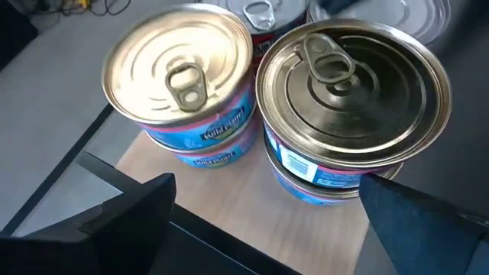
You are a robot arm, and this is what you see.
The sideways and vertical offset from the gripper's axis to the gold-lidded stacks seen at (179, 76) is 47 millimetres to the left and 42 millimetres up.
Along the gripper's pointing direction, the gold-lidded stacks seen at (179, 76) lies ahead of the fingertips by 42 millimetres.
